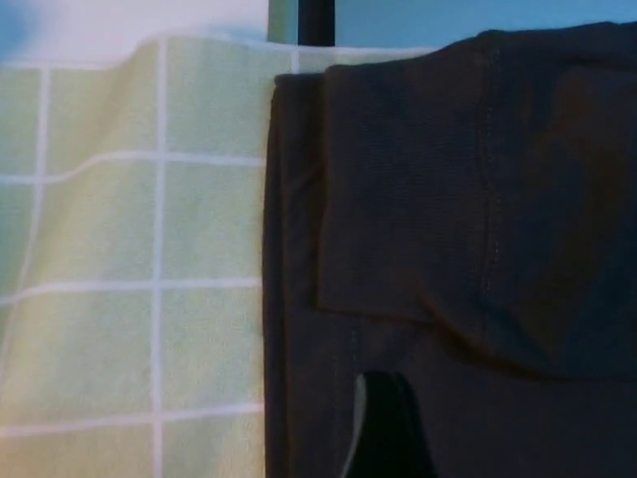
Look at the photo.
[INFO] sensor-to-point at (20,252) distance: 0.221 m
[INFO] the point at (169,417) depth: 0.213 m
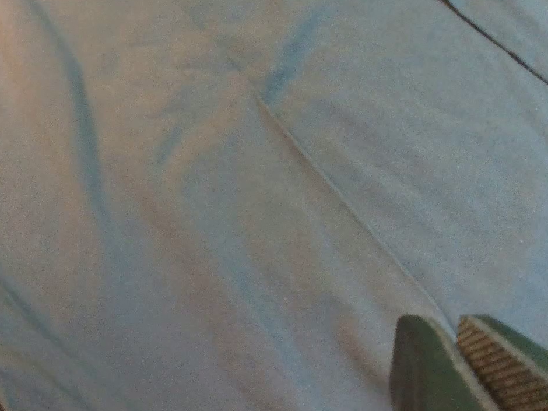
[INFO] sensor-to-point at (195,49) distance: 0.290 m
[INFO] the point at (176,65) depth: 0.284 m
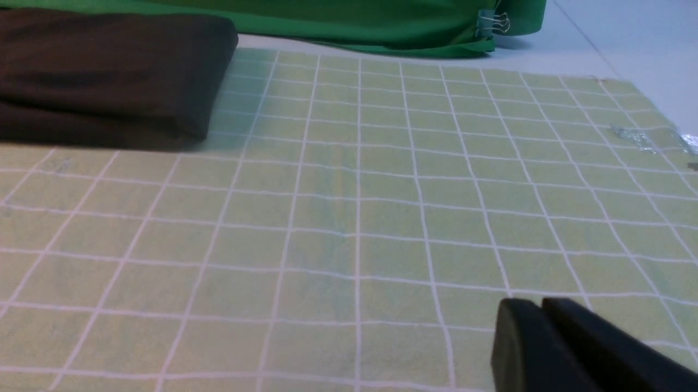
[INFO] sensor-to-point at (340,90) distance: 0.514 m
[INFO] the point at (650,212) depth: 0.399 m
